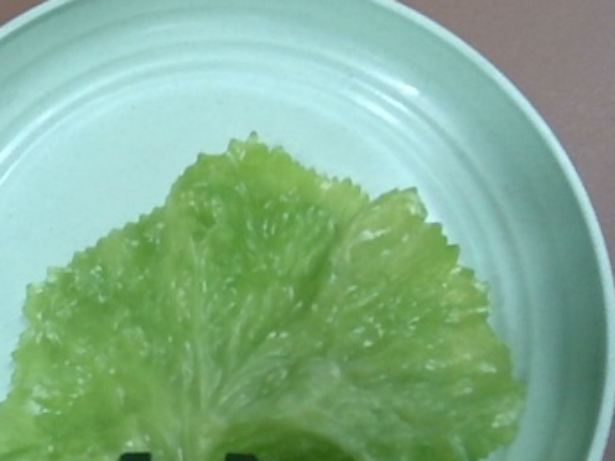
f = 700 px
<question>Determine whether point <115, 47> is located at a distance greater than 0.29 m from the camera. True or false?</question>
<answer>False.</answer>
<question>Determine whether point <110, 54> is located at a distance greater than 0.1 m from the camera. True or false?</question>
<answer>True.</answer>
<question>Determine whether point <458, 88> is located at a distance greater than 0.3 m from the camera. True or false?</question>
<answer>False.</answer>
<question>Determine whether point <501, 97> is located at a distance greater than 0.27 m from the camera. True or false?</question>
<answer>False.</answer>
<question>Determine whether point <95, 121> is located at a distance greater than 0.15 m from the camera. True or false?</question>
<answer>True.</answer>
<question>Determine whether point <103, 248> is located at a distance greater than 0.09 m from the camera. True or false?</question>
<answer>True.</answer>
